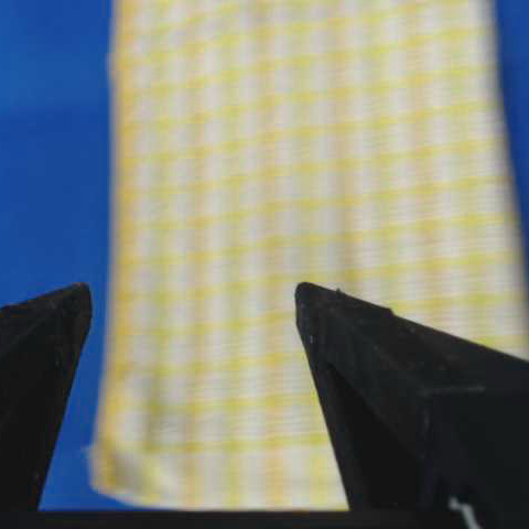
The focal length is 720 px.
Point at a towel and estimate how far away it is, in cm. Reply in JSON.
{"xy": [315, 219], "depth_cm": 24.8}
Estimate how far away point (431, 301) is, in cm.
23.1
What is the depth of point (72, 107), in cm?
28.5
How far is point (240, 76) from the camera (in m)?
0.265
